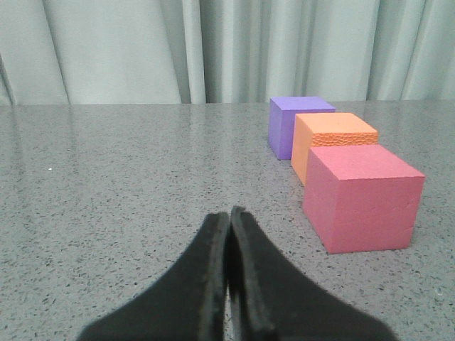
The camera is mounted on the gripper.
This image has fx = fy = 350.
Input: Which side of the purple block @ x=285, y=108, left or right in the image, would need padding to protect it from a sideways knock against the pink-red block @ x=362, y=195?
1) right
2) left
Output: 1
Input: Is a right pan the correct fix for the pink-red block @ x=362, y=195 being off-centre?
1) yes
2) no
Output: 1
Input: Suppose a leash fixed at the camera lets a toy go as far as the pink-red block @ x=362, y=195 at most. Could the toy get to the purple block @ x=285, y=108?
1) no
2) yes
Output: 1
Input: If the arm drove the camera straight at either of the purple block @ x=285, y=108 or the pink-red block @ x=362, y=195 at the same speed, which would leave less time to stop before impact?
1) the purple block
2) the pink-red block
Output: 2
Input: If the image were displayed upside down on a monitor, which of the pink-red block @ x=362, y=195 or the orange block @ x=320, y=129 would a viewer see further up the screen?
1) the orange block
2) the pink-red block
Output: 2
